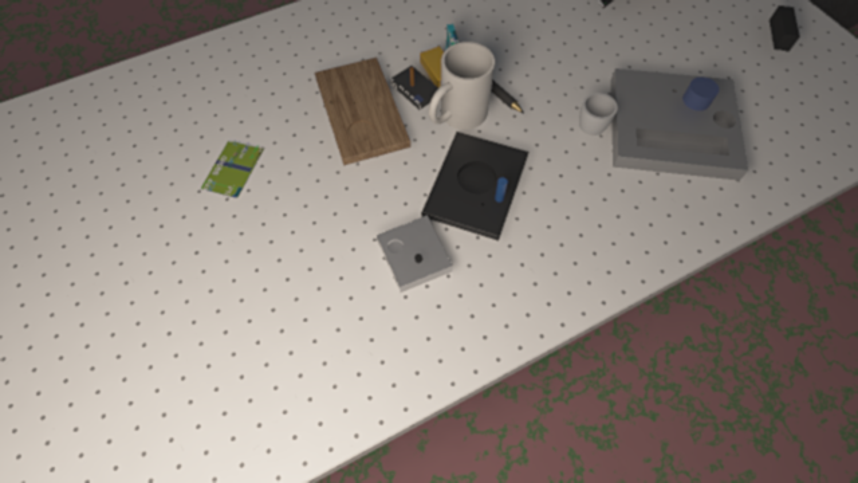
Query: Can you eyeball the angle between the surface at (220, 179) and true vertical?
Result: Approx. 90°.
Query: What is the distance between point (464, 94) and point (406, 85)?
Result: Approx. 4.7in.
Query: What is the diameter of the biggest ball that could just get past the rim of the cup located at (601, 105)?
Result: Approx. 1.5in.
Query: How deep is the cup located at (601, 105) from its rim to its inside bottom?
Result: Approx. 1.5in.
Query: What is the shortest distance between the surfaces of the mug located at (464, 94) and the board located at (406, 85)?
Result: Approx. 0.4in.
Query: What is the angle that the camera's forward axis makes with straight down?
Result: Approx. 28°.
